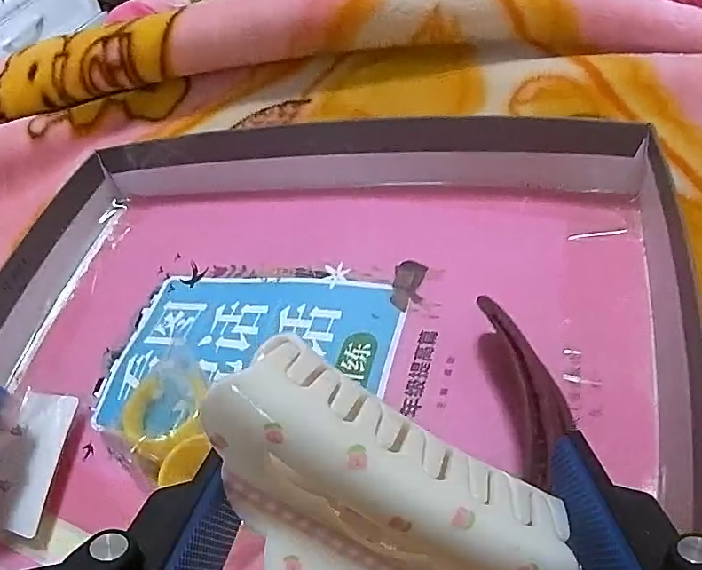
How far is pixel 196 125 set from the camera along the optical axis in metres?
0.36

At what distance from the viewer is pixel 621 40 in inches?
11.01

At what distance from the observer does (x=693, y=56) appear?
9.99 inches

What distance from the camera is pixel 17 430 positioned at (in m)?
0.20

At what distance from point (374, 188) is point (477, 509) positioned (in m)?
0.20

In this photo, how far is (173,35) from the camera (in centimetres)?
34.6

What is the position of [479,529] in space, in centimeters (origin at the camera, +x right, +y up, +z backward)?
(2.1, -4.2, -8.4)

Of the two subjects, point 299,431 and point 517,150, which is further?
point 517,150

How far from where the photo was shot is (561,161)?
0.729ft

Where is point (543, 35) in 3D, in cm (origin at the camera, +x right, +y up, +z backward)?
(11.6, 15.6, -29.8)

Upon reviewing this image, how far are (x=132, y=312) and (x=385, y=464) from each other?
0.20m

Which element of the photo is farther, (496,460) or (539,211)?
(539,211)

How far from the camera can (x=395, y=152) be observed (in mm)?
248

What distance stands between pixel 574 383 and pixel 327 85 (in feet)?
0.87

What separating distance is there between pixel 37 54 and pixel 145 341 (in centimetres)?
33.2

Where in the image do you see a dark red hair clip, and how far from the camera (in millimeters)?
(545, 398), 140 millimeters

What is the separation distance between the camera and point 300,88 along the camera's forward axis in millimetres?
361

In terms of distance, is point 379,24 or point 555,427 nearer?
point 555,427
